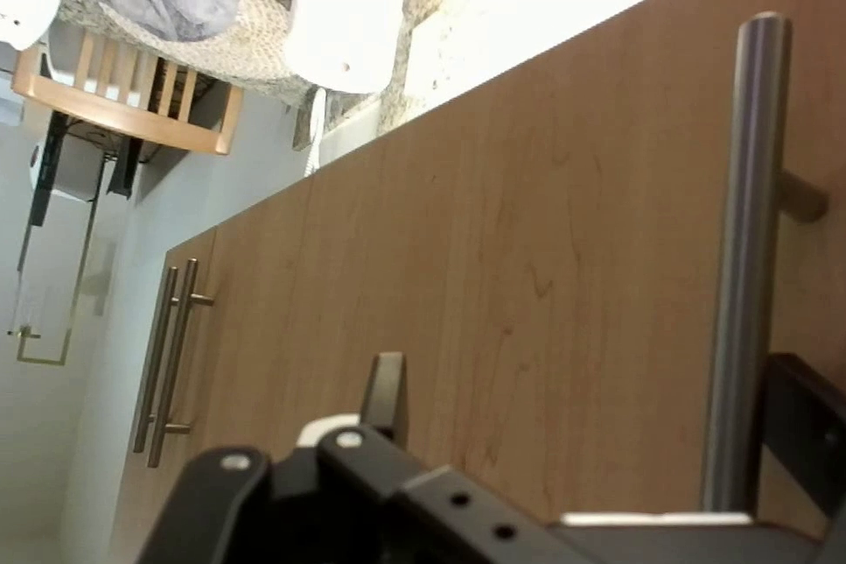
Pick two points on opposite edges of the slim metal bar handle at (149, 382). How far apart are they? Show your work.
True span: about 21.2 cm
Edges: (138, 452), (169, 267)
Span in the image = sqrt((169 - 138)^2 + (452 - 267)^2) = 188 px
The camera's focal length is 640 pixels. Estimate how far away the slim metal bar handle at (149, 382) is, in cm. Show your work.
Depth = focal length * true span / span in the image = 640 * 21.2 / 188 = 72.2 cm
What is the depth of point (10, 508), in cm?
363.8
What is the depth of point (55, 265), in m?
3.724
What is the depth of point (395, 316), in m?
0.332
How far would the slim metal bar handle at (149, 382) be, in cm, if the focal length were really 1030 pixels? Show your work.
Depth = focal length * true span / span in the image = 1030 * 21.2 / 188 = 116.1 cm
